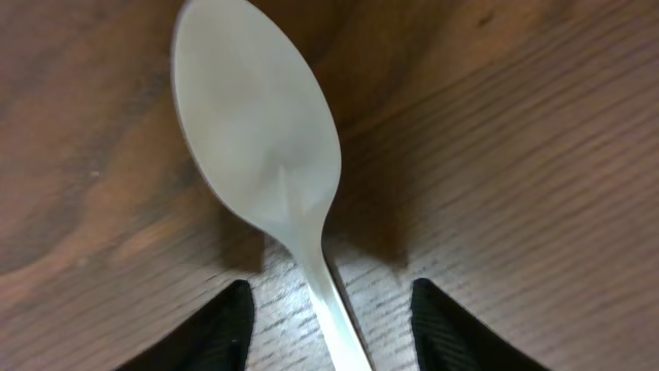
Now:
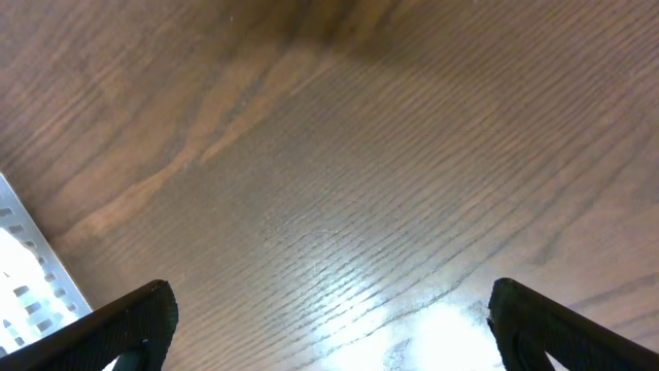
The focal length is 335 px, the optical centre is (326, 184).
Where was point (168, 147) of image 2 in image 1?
[43, 222]
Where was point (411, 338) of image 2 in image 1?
out of view
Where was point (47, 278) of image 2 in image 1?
out of view
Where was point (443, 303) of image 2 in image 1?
out of view
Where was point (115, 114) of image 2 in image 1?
out of view
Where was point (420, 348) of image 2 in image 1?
out of view
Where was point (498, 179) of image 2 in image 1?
out of view
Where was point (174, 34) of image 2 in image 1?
out of view
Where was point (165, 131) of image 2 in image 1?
[36, 188]
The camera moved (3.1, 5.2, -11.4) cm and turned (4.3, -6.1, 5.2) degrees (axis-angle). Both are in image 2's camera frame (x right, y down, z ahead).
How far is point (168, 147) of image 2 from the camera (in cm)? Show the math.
Match in image 1: (43, 222)
Lens distortion: small
Without the rotation = (43, 222) rotated by (-4.3, 6.1, -5.2) degrees = (101, 266)
Parallax in y = 266 - 147 = 119 px
Pixels from centre = 266 - 184 = 82 px
Depth = (focal length · move down - pixels from centre · move ahead) / parallax = (335 · 5.2 - 82 · (-11.4)) / 119 = (1742 - (-934.8)) / 119 = 2676.8 / 119 = 22.5 cm
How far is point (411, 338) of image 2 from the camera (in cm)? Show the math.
Match in image 1: out of view, so can't triangulate
Depth ≈ 23.1 cm
